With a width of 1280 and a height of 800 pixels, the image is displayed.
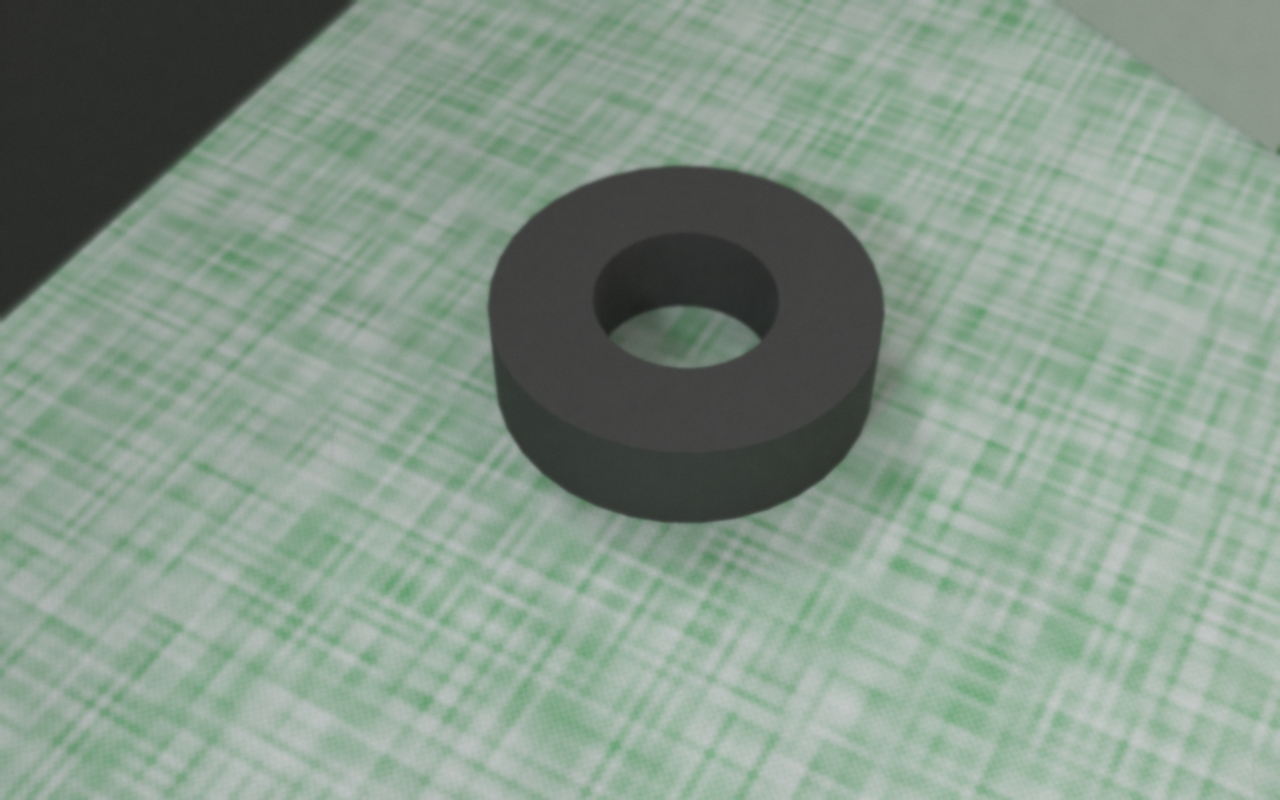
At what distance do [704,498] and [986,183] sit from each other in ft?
0.335

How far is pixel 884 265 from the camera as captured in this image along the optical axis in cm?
31.5

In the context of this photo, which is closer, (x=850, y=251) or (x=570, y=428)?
(x=570, y=428)

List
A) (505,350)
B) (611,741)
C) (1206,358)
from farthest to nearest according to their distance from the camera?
(1206,358), (505,350), (611,741)

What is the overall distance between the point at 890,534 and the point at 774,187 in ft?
0.226

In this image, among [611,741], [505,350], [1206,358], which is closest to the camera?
[611,741]

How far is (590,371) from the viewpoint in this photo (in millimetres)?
273

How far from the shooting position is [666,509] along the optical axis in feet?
0.897

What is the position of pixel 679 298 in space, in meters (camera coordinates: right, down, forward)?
(0.007, -0.019, 0.307)

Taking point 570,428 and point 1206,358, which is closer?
point 570,428

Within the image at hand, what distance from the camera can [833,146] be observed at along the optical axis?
1.107 feet

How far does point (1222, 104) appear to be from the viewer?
34.1 cm

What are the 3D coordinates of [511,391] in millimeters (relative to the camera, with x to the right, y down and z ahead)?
(-21, -1, 276)

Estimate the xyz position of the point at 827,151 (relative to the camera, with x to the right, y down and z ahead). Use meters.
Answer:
(0.038, -0.050, 0.336)

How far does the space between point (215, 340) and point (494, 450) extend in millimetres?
59

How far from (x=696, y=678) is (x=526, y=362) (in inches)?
2.33

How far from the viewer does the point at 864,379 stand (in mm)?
274

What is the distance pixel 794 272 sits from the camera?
287 mm

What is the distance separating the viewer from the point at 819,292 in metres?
0.284

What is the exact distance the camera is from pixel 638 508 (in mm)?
275

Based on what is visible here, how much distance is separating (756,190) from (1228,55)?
107mm

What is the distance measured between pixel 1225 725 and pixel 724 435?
0.289 feet
